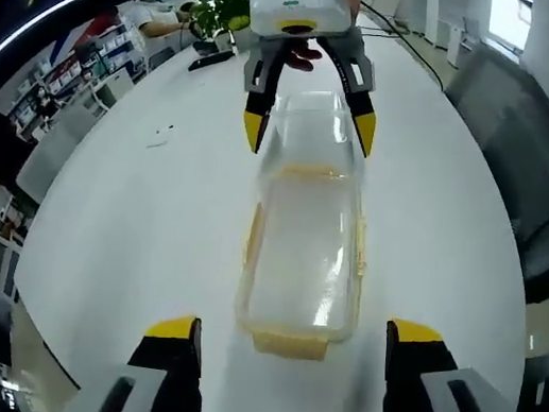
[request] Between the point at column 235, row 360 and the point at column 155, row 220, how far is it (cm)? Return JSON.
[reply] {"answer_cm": 20}
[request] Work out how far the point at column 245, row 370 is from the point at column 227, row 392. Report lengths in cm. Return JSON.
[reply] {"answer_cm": 3}
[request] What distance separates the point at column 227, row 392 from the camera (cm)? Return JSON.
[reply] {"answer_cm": 15}
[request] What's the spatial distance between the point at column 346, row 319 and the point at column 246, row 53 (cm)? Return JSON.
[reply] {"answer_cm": 81}
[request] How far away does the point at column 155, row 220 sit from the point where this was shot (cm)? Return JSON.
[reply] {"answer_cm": 27}
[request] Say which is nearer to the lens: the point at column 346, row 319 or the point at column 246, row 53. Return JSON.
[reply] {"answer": "point at column 346, row 319"}
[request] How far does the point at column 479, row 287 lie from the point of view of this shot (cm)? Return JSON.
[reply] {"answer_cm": 14}
